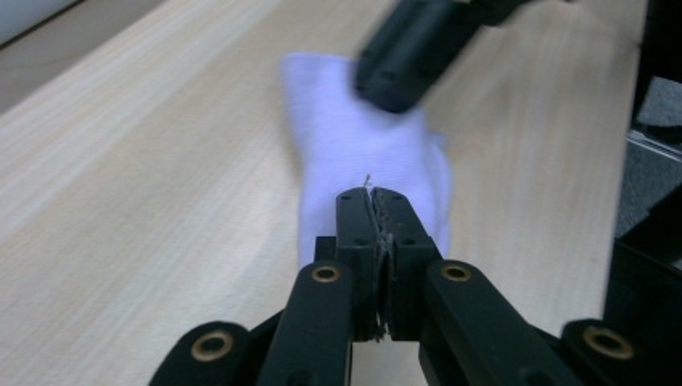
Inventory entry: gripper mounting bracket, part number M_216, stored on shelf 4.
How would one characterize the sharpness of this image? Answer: Somewhat blurry overall.
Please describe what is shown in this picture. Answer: A black gripper is positioned above a light wood-grain table on which a folded, pale bluish-purple cloth lies, with another dark mechanical part extending over it from above.
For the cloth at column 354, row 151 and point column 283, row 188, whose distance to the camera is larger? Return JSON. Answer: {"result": "point column 283, row 188"}
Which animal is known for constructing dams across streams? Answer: The beaver.
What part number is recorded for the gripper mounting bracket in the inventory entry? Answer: M_216
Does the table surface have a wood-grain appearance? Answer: Yes, it does.
